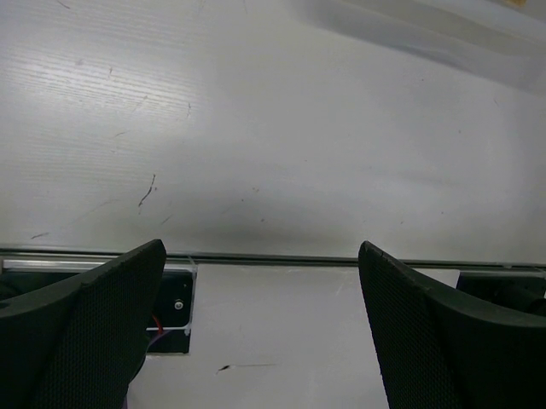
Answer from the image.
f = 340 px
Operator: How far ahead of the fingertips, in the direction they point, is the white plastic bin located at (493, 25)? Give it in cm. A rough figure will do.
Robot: 25 cm
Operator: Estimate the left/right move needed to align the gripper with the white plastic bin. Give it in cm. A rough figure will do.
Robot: right 21 cm
